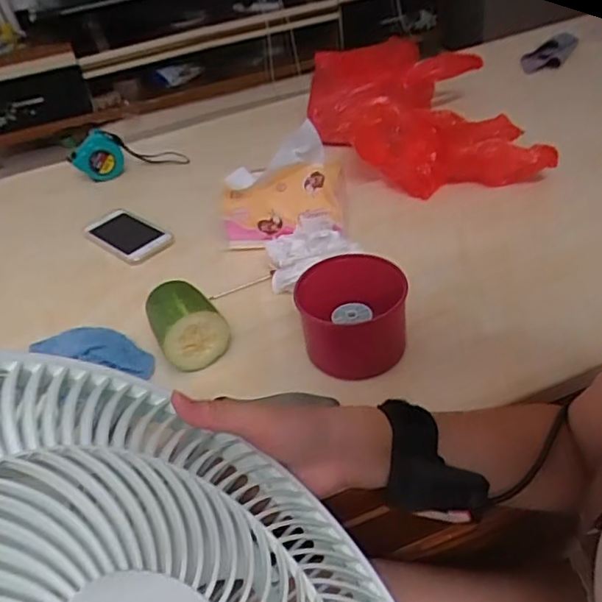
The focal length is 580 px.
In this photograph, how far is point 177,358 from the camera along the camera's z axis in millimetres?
556

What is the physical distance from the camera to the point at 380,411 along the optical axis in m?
0.41

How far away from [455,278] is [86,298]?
16.90 inches

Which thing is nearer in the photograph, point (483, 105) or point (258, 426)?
point (258, 426)

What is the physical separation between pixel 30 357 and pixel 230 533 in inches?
5.55

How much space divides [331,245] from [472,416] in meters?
0.24

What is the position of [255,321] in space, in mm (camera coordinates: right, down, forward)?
(-49, 22, 615)

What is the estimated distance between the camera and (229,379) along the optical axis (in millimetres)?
549

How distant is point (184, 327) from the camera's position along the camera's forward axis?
21.33 inches

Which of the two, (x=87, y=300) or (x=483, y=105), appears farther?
(x=483, y=105)

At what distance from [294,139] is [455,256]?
220 millimetres

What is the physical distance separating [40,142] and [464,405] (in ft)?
6.57

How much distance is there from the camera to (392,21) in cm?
197.3

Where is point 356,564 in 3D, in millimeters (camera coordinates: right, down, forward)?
(34, 161, 356)

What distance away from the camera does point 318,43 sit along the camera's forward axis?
81.32 inches

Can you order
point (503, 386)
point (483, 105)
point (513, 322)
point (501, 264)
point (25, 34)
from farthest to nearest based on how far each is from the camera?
1. point (25, 34)
2. point (483, 105)
3. point (501, 264)
4. point (513, 322)
5. point (503, 386)

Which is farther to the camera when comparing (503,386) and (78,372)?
(503,386)

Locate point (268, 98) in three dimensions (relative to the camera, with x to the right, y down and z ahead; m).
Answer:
(-0.120, -0.741, 2.138)

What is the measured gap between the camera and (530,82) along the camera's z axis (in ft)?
3.11

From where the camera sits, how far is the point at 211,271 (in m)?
0.70

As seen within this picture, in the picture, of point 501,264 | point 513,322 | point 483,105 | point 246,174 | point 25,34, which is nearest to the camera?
point 513,322

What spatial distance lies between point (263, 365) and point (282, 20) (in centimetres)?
171.2

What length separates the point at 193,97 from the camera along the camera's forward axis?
213.7cm
